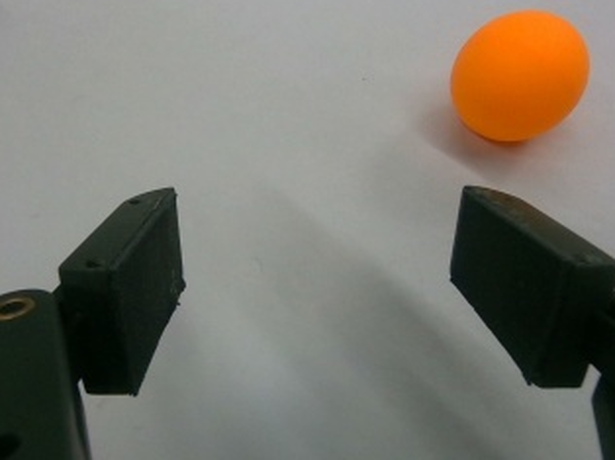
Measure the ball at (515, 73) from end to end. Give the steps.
Physical span ≈ 4.0 cm
Edge pixels: (474, 32), (563, 120)
Span in pixels = sqrt((563 - 474)^2 + (120 - 32)^2) = 125 px
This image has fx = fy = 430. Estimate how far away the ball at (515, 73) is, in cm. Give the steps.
Depth = focal length * physical span / span in pixels = 430 * 4.0 / 125 = 13.8 cm
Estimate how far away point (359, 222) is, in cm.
14.0
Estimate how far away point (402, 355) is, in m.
0.118
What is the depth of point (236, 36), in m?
0.195
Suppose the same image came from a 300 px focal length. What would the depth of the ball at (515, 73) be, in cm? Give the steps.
Depth = focal length * physical span / span in pixels = 300 * 4.0 / 125 = 9.6 cm
